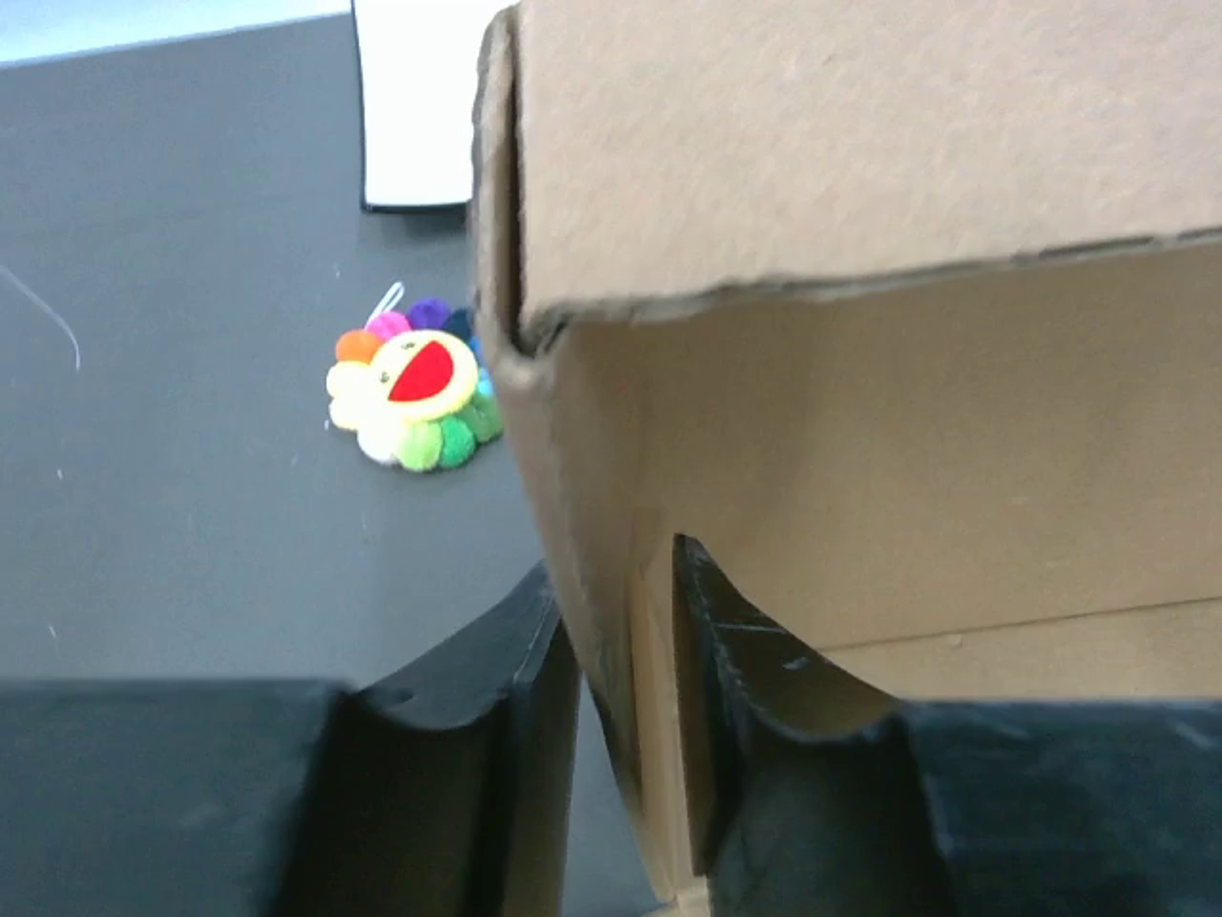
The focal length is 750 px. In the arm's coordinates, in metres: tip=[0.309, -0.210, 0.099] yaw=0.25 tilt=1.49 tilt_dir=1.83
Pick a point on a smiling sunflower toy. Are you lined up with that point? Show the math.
Smiling sunflower toy: pixel (409, 390)
Where the gripper would land, going straight down: (625, 555)
Gap right in the image ≈ -0.083 m
Gap up in the image ≈ 0.103 m
Image right, in the arm's axes = (cos(yaw), sin(yaw)) = (cos(0.25), sin(0.25)) = (0.969, 0.247)
Image up, in the arm's axes = (-sin(yaw), cos(yaw)) = (-0.247, 0.969)
Move = gap right × image right + gap up × image up = -0.083 × (0.969, 0.247) + 0.103 × (-0.247, 0.969) = (-0.106, 0.079) m
New position = tip + move = (0.309, -0.210) + (-0.106, 0.079) = (0.203, -0.131) m
Length of the move = √((-0.106)² + 0.079²) = 0.132 m
Lined up (within 0.02 m)? 0.132 ≥ 0.02, so no
